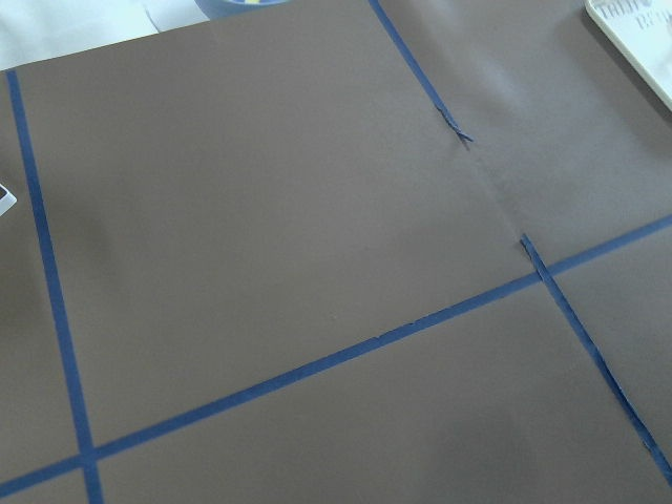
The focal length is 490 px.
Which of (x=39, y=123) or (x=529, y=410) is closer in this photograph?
(x=529, y=410)

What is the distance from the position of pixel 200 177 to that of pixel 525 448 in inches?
14.01

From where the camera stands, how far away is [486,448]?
368 mm

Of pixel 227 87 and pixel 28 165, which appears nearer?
pixel 28 165

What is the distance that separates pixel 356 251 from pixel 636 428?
0.26m

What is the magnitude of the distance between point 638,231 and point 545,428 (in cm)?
21.7

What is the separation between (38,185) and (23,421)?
8.08 inches

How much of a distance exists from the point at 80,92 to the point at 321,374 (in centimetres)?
36.4

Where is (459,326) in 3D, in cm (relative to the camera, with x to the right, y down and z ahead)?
(10.2, 5.9, 40.8)

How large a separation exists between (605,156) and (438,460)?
348 mm

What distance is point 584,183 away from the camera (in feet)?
1.58

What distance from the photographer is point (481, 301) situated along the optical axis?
0.42m

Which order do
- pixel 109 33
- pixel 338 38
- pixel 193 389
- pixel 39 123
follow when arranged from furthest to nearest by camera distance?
1. pixel 109 33
2. pixel 338 38
3. pixel 39 123
4. pixel 193 389

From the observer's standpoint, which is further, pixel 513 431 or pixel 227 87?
pixel 227 87

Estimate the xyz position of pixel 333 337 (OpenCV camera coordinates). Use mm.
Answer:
(-3, 67, 396)

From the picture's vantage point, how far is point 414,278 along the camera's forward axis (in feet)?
1.39

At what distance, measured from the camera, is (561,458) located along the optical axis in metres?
0.37

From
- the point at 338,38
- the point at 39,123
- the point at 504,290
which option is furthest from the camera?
the point at 338,38

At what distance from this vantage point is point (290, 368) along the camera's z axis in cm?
38.3

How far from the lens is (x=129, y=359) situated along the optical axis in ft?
1.24

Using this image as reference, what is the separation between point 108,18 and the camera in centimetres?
65.6

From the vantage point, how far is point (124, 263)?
0.41 meters

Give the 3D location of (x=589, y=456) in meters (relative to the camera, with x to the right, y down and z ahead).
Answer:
(0.193, 0.154, 0.371)
